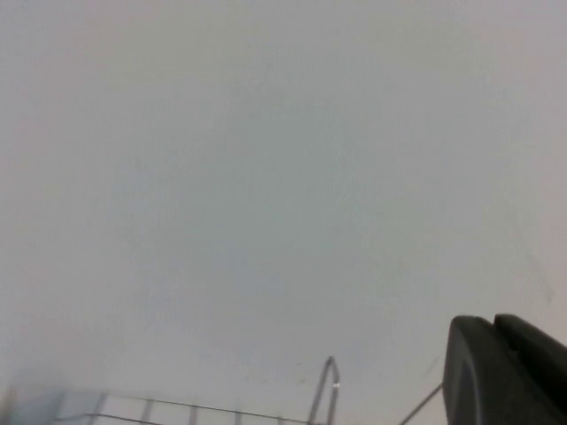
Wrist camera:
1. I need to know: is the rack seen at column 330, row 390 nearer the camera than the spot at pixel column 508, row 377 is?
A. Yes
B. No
B
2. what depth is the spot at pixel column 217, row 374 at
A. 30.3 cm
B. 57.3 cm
B
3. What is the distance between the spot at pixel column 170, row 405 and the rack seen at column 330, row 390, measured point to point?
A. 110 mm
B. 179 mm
B
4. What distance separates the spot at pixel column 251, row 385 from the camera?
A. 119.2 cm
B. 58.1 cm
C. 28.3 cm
B
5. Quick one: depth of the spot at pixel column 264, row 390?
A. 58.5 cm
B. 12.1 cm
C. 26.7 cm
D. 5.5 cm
A
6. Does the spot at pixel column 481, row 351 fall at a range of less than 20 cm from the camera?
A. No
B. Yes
B
